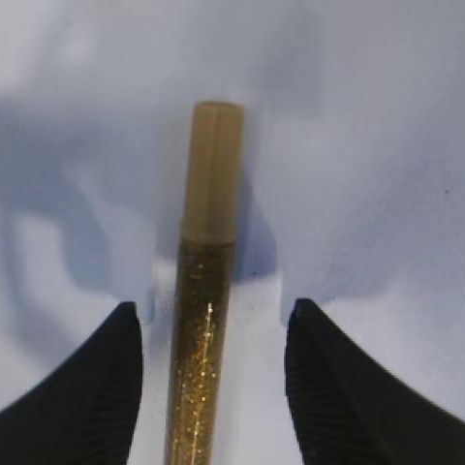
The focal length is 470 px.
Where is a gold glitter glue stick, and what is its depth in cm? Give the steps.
Location: (199, 359)
Endpoints: (176, 281), (228, 286)
Size in the image = sqrt((228 - 176)^2 + (286 - 281)^2) = 52 px
Real size ≈ 1.3 cm
Depth = focal length * real size / size in the image = 470 * 1.3 / 52 = 11.8 cm
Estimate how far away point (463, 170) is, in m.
0.12
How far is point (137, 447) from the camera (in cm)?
15.2
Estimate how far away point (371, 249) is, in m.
0.13
